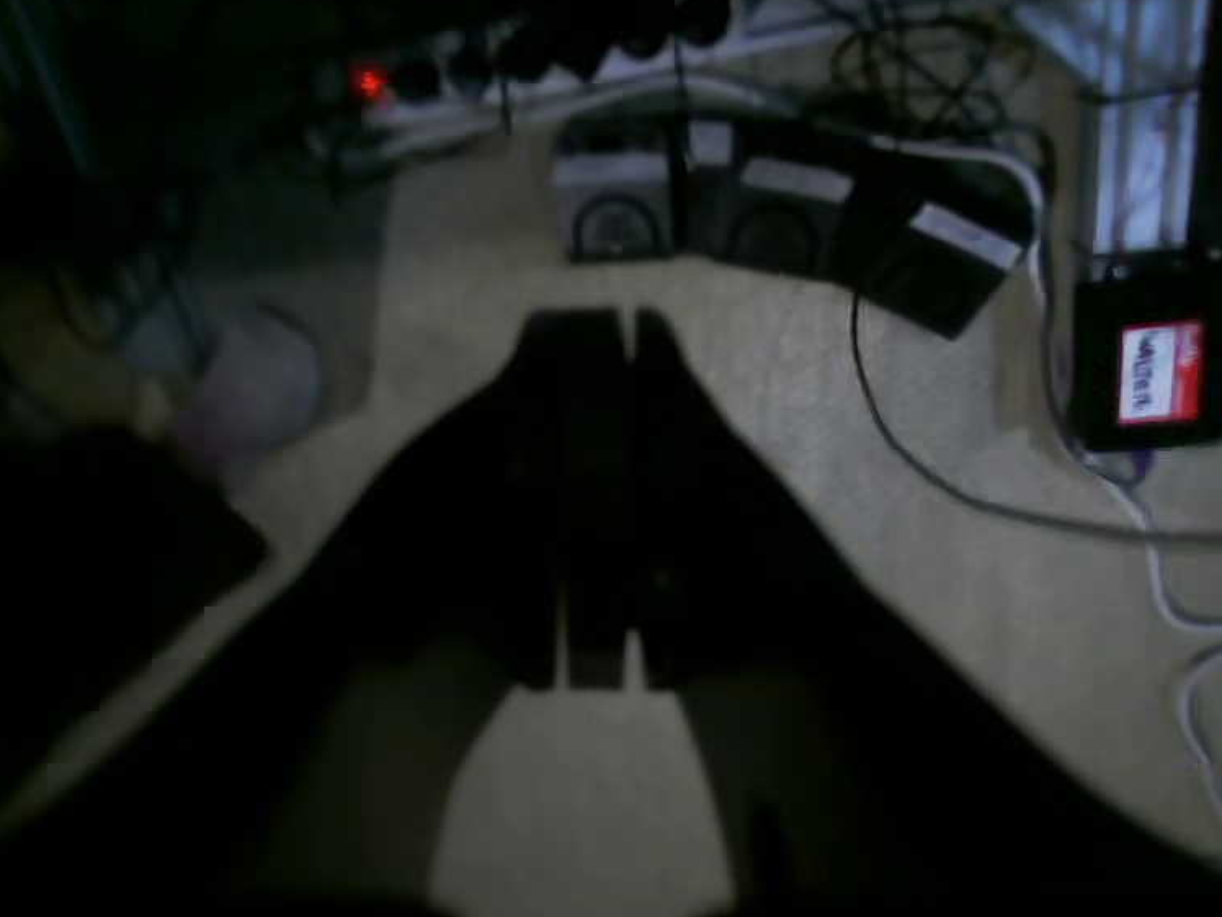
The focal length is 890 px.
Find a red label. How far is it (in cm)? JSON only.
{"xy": [1159, 370], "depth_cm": 61.9}
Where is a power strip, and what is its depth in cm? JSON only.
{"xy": [570, 67], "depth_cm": 61.4}
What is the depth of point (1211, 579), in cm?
80.9
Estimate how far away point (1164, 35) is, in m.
0.56
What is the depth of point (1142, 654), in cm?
82.5
